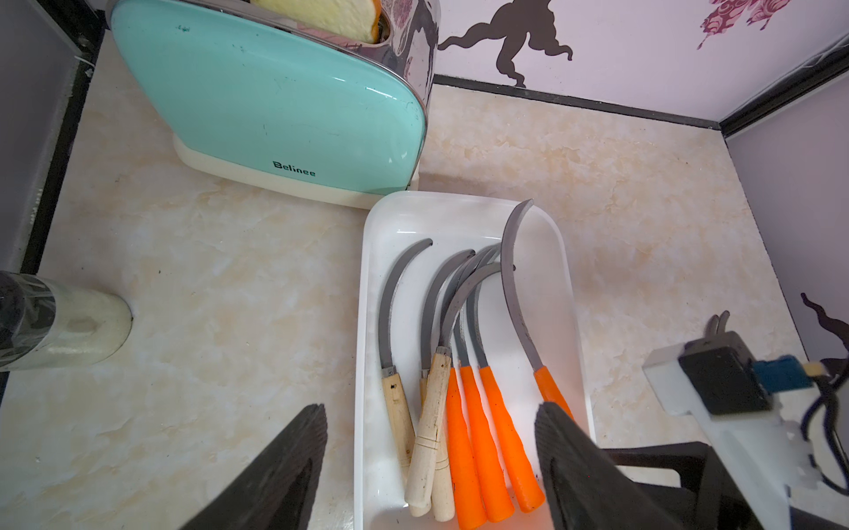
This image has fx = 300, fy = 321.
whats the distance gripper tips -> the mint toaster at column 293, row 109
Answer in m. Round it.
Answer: 0.24 meters.
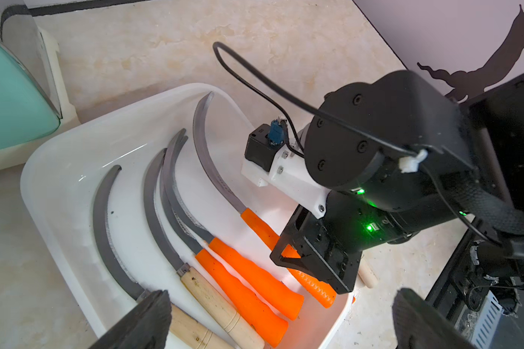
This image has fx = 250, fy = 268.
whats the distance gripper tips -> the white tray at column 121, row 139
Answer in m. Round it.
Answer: 0.33 meters.
